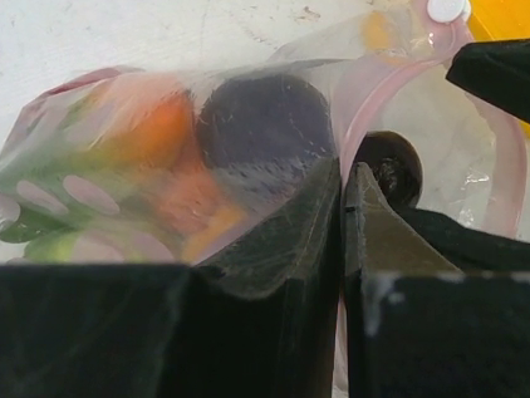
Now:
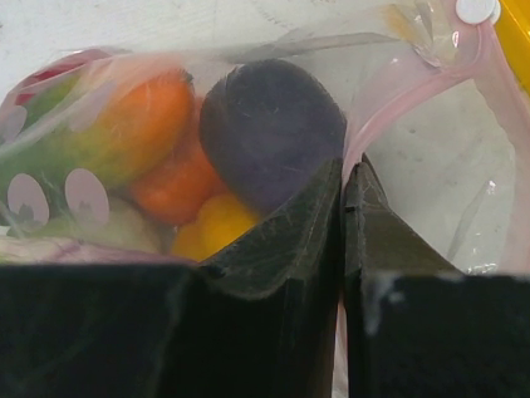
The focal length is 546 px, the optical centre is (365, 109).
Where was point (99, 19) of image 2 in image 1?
[91, 41]
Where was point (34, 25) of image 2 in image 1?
[27, 48]
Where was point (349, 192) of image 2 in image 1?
on the gripper
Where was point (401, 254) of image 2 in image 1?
on the gripper
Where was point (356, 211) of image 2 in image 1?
on the gripper
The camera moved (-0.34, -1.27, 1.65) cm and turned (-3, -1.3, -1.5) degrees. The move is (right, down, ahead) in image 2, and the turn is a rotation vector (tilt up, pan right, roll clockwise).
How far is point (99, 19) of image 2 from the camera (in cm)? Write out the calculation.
Same point in image 1: (91, 41)
Lens distortion: small
Without the rotation = (91, 41) rotated by (3, 1.3, 1.5) degrees = (106, 6)
Disparity in y = 6 - 19 = -13 px
Pixels from centre = 6 - 109 = -103 px
Depth = (focal length * move down - pixels from centre * move ahead) / disparity = (546 * (-1.27) - (-103) * 1.65) / (-13) = (-693.42 - (-169.95)) / (-13) = -523.47 / (-13) = 40.3 cm
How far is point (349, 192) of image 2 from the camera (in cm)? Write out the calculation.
Same point in image 1: it moves with the camera, so can't triangulate
Depth by eye: about 12.1 cm
